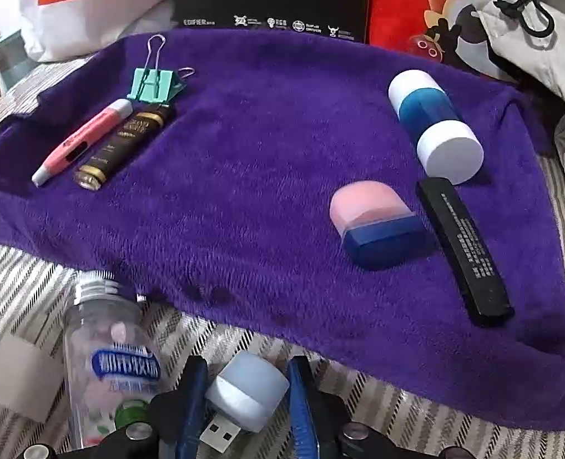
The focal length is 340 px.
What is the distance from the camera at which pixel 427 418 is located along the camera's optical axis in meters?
0.106

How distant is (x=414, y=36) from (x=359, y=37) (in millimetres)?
59

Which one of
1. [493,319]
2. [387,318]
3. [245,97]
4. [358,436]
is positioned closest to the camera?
[358,436]

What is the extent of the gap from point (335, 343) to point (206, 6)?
360 millimetres

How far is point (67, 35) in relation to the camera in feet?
0.986

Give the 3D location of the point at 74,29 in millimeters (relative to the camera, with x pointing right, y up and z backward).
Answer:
(-229, 246, -293)

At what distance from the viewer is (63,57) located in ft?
1.107

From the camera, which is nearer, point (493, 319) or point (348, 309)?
point (348, 309)

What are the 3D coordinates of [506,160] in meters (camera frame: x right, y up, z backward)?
(0.137, 0.047, -0.174)

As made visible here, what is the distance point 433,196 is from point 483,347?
8.7 cm

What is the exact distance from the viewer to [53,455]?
5.3 cm

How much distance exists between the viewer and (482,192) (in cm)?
17.4

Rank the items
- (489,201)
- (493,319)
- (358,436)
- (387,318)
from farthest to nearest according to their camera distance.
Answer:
(489,201), (493,319), (387,318), (358,436)

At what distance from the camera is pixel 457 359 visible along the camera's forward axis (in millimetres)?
91

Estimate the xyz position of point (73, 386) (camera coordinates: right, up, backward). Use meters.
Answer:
(-0.065, -0.047, -0.083)

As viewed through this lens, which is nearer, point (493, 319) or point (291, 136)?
point (493, 319)

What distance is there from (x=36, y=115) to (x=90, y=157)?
0.225 feet

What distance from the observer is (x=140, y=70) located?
22.9 centimetres

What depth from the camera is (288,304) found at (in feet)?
0.336

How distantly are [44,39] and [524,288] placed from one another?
0.517 metres

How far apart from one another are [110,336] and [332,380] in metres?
0.081

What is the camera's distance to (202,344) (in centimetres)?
12.6

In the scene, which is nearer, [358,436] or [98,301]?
[358,436]
